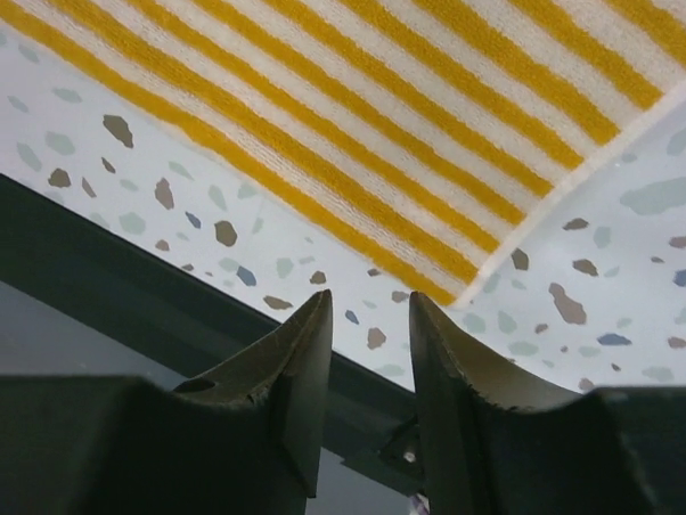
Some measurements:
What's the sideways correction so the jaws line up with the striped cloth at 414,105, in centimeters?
Right 1.8 centimeters.
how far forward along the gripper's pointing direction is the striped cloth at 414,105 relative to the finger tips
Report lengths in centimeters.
8.5 centimeters.
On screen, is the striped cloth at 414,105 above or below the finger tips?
Above.
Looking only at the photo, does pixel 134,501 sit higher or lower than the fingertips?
Lower.
